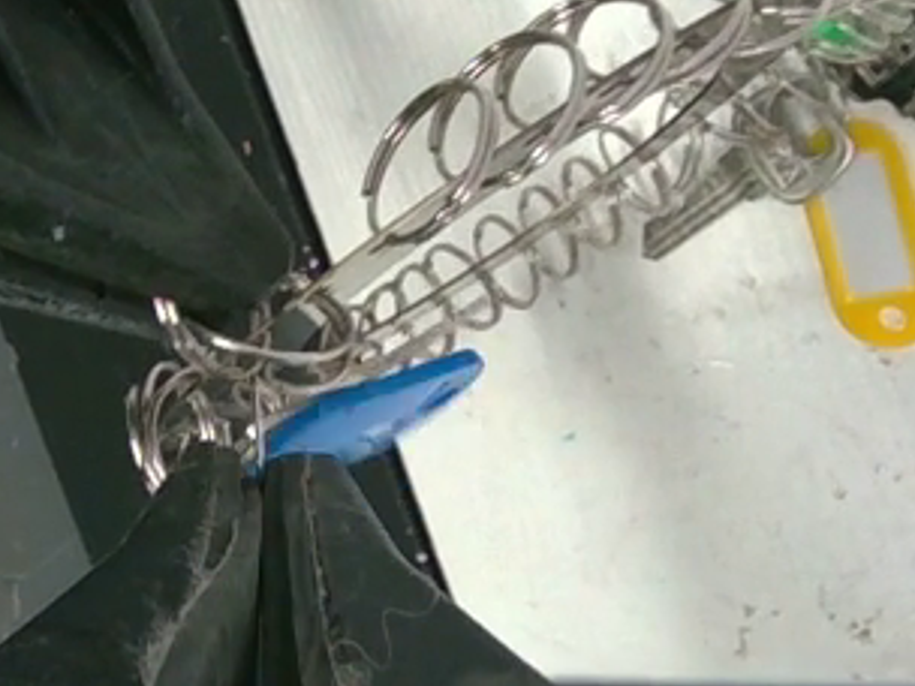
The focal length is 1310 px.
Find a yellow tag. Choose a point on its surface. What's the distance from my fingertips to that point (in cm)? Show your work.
Where the fingertips would meet: pixel (258, 468), depth: about 14.9 cm
Yellow tag: pixel (865, 218), depth: about 27.4 cm
Ahead = object depth - fingertip depth = 27.4 - 14.9 = 12.5 cm
Right of the fingertips: about 12.5 cm
Down from the fingertips: about -3.7 cm
Total distance = sqrt(ahead^2 + right^2 + down^2) = sqrt(12.5^2 + 12.5^2 + (-3.7)^2) = 18.1 cm
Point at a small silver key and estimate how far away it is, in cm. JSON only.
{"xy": [901, 76], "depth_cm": 26.2}
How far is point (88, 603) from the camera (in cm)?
9.4
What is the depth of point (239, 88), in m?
0.359
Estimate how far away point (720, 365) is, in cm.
30.1
